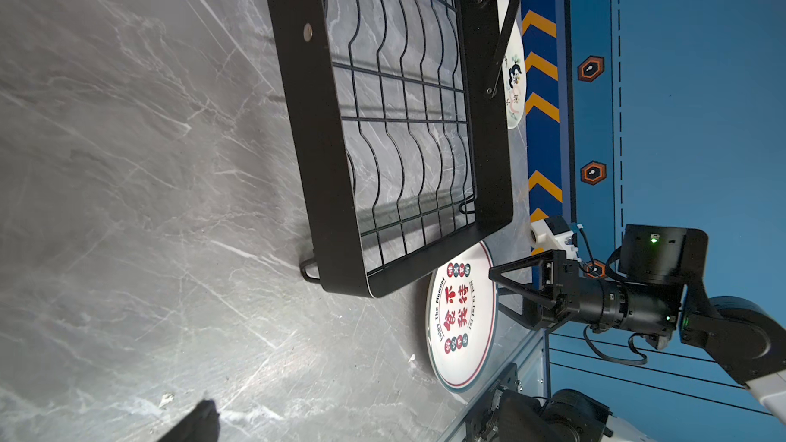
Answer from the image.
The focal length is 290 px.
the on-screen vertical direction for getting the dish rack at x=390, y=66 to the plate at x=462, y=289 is down
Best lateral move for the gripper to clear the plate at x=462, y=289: left.
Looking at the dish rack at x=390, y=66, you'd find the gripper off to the left in this shot.
